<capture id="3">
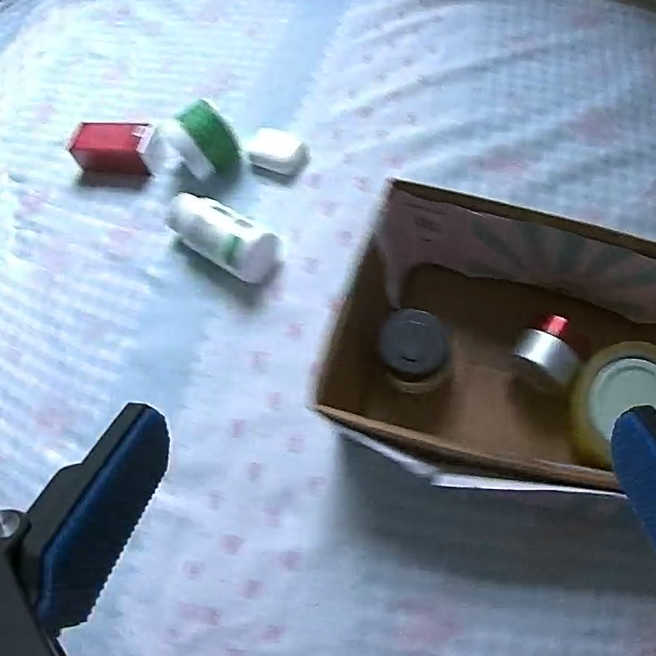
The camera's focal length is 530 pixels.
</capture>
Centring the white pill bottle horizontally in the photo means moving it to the right.
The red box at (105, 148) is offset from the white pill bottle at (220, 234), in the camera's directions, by 140mm to the left, 86mm up and 55mm forward.
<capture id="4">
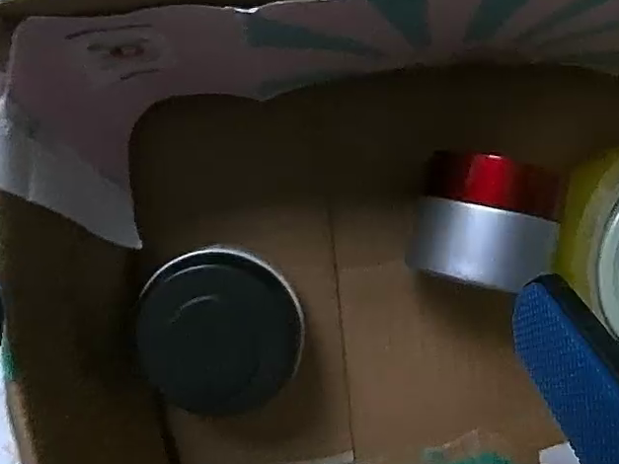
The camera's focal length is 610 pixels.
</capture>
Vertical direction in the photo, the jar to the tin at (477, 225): up.
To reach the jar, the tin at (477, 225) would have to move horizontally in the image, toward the left.
